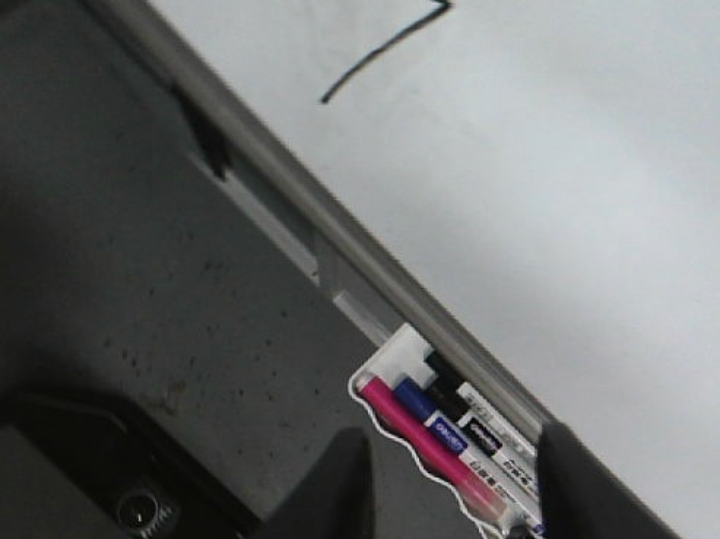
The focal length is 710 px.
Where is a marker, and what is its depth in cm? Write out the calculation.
Position in the image: (476, 494)
Endpoints: (360, 377), (499, 516)
Size in pixels = √((499 − 360)² + (516 − 377)²) = 197 px
Real size ≈ 13.2 cm
Distance from the camera = focal length × real size ÷ size in pixels = 710 × 13.2 ÷ 197 = 47.6 cm
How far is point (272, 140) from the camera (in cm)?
34.5
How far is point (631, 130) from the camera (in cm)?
27.0
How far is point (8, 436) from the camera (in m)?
0.841
